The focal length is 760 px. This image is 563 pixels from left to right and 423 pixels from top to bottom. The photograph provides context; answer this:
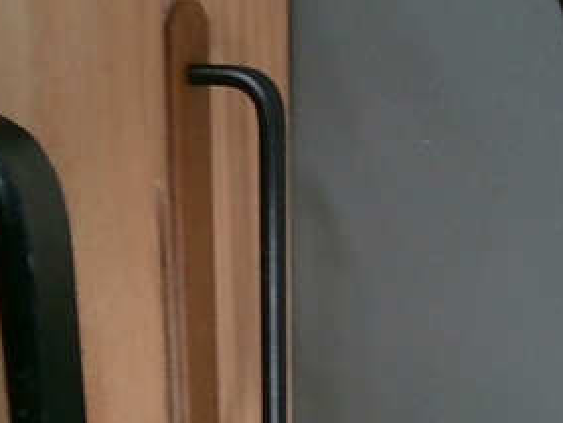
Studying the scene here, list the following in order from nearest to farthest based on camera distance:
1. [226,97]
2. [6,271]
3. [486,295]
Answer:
[6,271]
[226,97]
[486,295]

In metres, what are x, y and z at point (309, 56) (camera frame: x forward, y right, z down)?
(0.380, 0.014, -0.077)

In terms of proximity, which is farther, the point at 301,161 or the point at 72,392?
the point at 301,161

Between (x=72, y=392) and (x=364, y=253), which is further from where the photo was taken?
(x=364, y=253)

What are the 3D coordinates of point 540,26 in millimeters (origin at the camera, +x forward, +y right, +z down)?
(346, 119, -85)

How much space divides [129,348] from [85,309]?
29 mm

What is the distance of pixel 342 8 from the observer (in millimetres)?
371

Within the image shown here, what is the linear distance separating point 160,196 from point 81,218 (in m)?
0.047

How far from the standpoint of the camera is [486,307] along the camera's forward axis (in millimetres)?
379

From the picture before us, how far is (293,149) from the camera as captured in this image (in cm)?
39.2

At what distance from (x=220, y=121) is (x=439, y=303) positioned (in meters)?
0.167

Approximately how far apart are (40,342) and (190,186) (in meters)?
0.142

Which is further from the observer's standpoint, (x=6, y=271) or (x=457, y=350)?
(x=457, y=350)

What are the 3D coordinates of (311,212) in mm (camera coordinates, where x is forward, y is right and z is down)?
(395, 16, 1)

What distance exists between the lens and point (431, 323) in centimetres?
38.9

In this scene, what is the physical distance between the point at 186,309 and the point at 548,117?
19.9 centimetres

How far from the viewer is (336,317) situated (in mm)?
403

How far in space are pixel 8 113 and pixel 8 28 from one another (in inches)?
0.72

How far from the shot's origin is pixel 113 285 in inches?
8.58

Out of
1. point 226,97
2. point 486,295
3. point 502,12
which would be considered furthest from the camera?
point 486,295

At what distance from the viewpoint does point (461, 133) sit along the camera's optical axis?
1.200 feet

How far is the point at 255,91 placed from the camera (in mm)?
249

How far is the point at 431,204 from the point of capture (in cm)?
37.7
